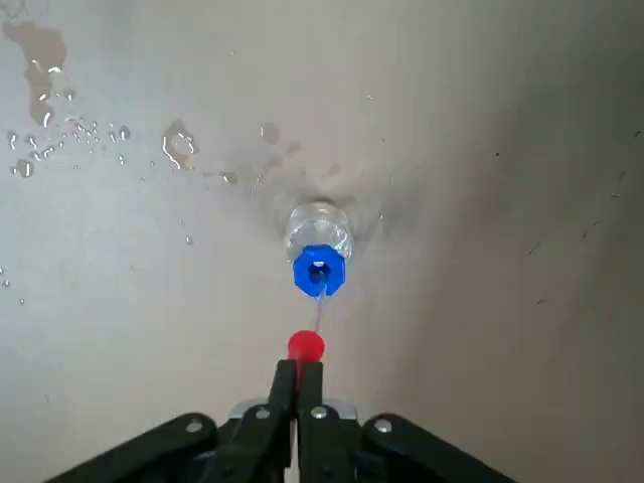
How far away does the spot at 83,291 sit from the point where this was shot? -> about 0.380 m
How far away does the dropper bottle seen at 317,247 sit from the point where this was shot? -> about 0.263 m
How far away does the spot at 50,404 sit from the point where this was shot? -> about 0.419 m
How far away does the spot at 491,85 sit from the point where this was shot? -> about 0.328 m
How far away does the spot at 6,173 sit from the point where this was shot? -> about 0.346 m
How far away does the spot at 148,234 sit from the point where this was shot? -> about 0.364 m
